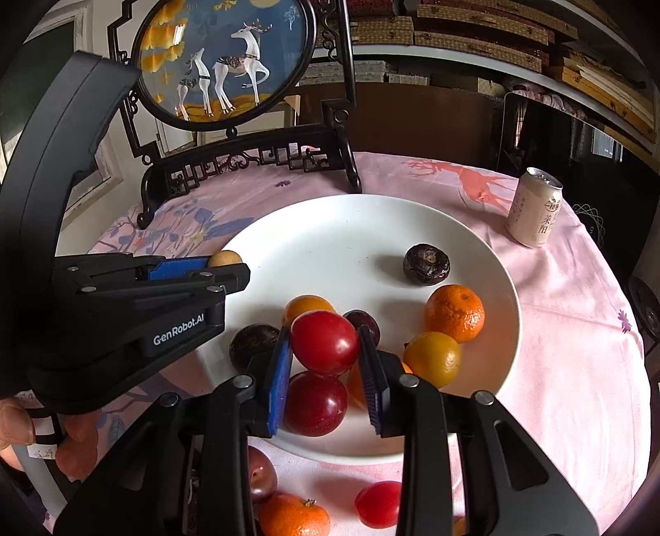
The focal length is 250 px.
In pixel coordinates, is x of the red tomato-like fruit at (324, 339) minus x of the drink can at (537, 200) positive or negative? negative
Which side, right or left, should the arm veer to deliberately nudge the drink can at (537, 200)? right
